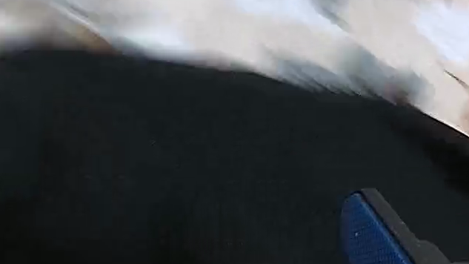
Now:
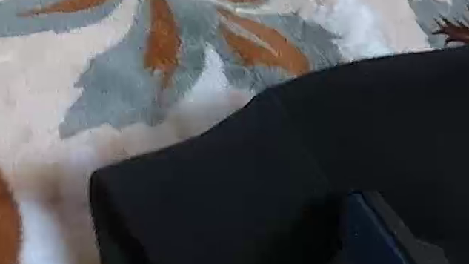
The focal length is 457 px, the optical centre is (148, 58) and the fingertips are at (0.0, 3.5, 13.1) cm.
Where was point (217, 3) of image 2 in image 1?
[84, 23]
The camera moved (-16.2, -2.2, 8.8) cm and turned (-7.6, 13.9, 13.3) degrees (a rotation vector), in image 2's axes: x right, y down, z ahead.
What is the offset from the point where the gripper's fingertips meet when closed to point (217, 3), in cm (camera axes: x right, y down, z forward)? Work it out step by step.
Same point in image 1: (84, 23)
Lens distortion: small
With the camera's turn undone = (84, 23) rotated by (7.6, -13.9, -13.3) degrees = (-51, -13)
Parallax in x = -51 - 217 = -268 px
Pixels from centre = -51 - 148 = -199 px
Depth = (focal length * move right - pixels from centre * move ahead) / parallax = (457 * (-16.2) - (-199) * 8.8) / (-268) = (-7403.4 - (-1751.2)) / (-268) = -5652.2 / (-268) = 21.1 cm
Right of the camera = (x - centre x) * depth / focal length = (217 - 148) * 21.1 / 457 = 3.2 cm
Down from the camera = (y - centre y) * depth / focal length = (3 - 58) * 21.1 / 457 = -2.5 cm
Offset = (right, down, depth) - fingertips = (3.2, -2.5, 21.1) - (0.0, 3.5, 13.1) = (3.2, -6.0, 8.0) cm
Between the fingers? no
